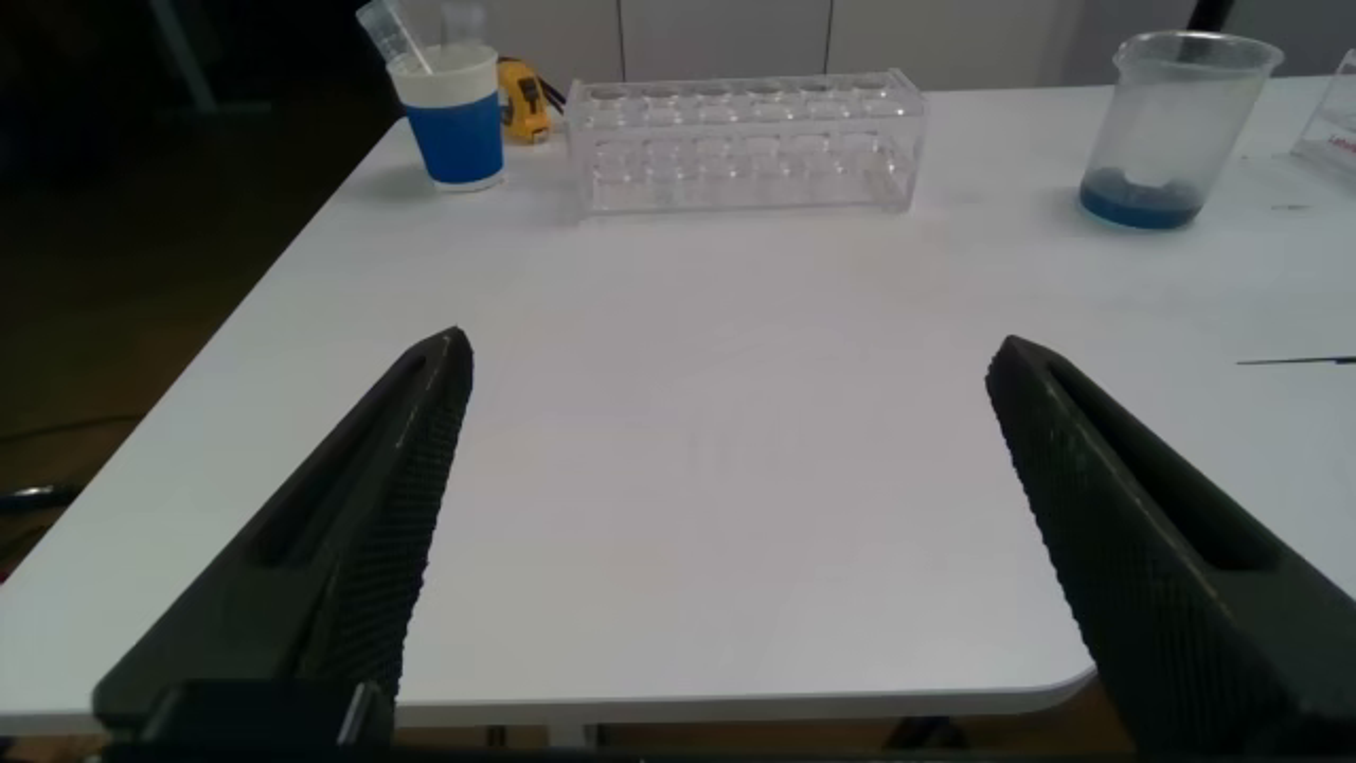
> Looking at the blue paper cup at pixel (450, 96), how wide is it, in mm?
~63 mm.
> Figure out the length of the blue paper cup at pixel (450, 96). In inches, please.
~3.8 in.
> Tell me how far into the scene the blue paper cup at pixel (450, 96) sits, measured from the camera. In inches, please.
~18.8 in.
